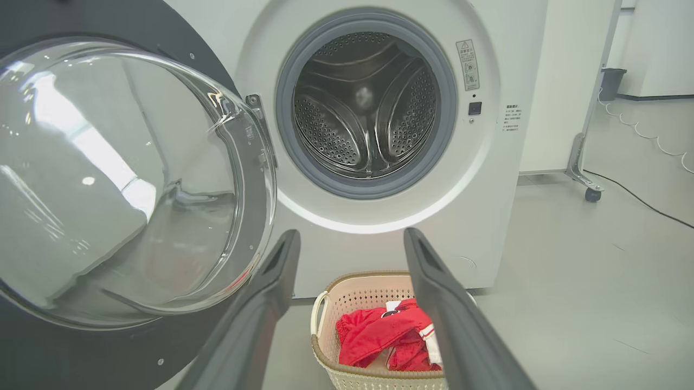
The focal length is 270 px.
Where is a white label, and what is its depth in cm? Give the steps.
Position in the image: (466, 49)
Opposite edges: (464, 41), (473, 88)
Span in pixels = √((473 - 464)² + (88 - 41)²) = 48 px
Physical span ≈ 7.8 cm
Distance = focal length · physical span / span in pixels = 270 · 7.8 / 48 = 43.9 cm
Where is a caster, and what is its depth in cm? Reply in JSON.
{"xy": [593, 194], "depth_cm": 99.4}
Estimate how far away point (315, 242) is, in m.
0.621
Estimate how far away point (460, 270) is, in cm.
63.9
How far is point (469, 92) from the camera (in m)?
0.461
